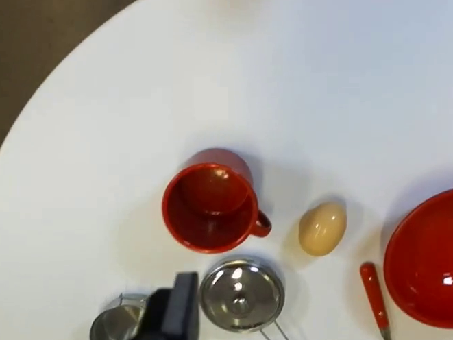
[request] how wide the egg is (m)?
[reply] The estimated width of the egg is 0.052 metres.
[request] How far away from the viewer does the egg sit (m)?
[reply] The depth of the egg is 0.527 metres.
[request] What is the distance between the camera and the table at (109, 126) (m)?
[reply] From the viewpoint of this photo, the table is 0.536 metres away.
